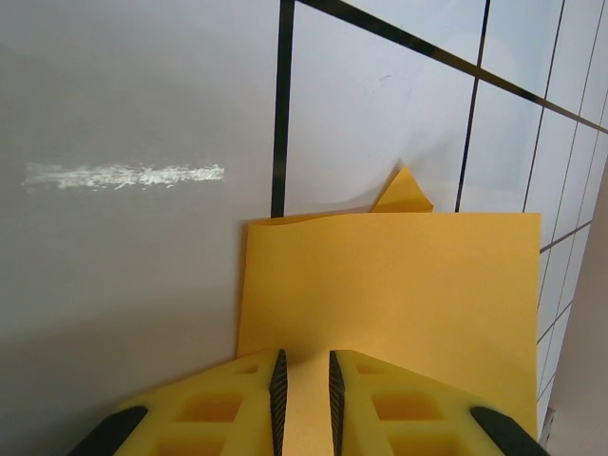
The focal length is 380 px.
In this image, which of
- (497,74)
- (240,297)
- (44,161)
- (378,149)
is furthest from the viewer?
(497,74)

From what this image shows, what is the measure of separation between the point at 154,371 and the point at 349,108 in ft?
0.246

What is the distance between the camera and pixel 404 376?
0.242ft

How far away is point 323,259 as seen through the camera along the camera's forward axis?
95mm

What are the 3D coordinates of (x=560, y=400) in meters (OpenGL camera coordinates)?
(0.388, -0.256, -0.559)

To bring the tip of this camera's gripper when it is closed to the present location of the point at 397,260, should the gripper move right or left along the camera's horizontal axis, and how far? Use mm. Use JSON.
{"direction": "right", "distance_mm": 27}

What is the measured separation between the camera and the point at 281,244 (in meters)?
0.086

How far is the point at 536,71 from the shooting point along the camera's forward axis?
0.193 meters

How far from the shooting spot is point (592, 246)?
0.505 metres

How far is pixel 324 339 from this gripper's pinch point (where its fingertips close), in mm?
10

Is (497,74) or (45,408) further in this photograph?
(497,74)

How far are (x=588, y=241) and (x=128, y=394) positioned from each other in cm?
60.7

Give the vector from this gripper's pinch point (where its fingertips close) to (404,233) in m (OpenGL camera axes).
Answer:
(0.029, 0.033, -0.019)

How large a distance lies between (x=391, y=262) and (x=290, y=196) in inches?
1.67

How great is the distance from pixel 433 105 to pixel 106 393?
12.2cm

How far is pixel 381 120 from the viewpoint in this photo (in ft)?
0.350

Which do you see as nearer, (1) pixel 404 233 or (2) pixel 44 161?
(2) pixel 44 161

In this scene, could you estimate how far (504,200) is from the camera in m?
0.200

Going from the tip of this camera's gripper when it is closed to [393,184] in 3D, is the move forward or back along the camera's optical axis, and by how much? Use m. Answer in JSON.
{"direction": "forward", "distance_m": 0.023}

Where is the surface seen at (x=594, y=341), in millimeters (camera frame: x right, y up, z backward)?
(409, -156, -521)

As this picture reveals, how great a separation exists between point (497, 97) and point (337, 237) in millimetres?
117

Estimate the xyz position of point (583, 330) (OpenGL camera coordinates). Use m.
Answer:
(0.398, -0.141, -0.526)

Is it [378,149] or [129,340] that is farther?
[378,149]

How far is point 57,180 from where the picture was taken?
2.14 inches

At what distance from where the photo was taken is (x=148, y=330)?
0.227ft

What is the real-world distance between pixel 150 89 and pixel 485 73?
5.48 inches

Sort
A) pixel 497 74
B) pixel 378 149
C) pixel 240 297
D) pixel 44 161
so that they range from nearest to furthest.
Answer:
pixel 44 161 < pixel 240 297 < pixel 378 149 < pixel 497 74
